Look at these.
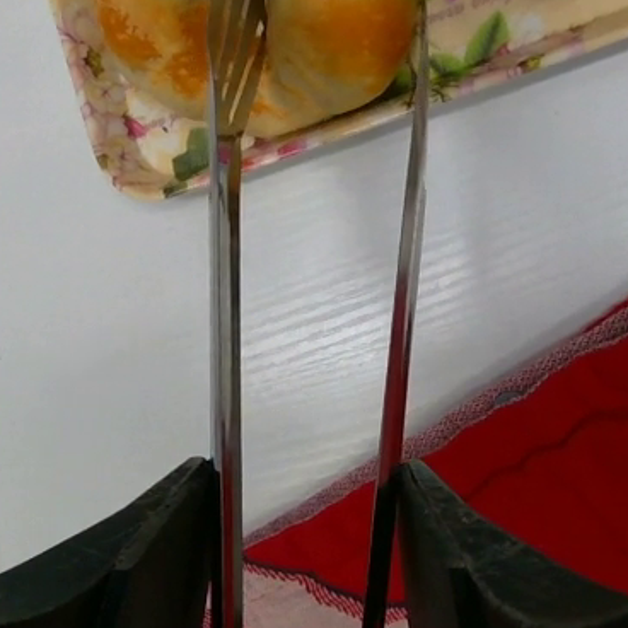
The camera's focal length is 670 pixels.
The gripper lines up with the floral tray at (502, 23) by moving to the right.
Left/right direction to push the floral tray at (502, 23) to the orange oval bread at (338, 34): left.
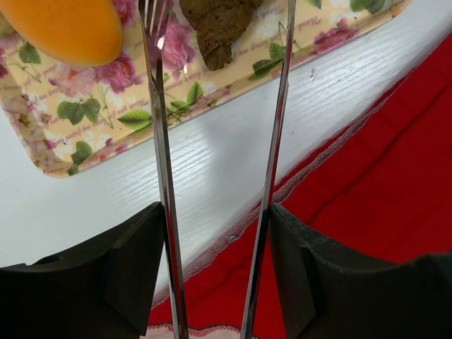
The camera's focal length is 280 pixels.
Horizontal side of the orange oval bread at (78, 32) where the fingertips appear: right
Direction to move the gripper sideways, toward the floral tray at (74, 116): left.
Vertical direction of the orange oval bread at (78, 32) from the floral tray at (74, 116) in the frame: up
